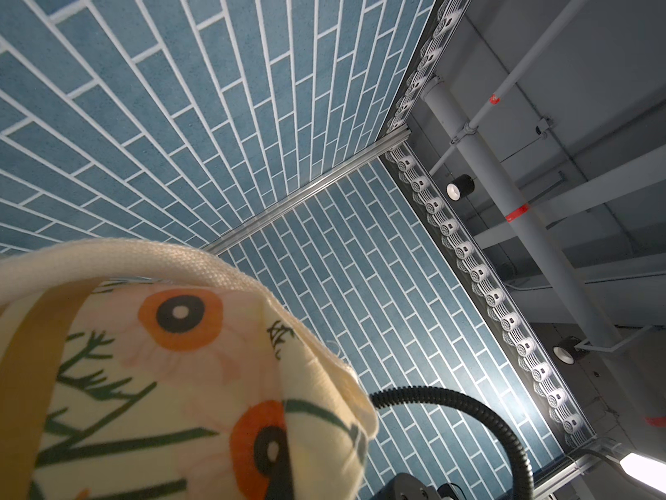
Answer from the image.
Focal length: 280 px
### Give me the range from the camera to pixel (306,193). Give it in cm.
approximately 85.9 cm

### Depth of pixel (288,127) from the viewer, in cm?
approximately 57.3 cm

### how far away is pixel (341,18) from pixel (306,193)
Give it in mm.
approximately 464 mm

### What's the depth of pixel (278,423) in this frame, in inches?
approximately 2.8 in

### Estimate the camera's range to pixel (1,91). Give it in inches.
approximately 9.7 in

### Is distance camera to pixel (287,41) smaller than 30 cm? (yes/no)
no

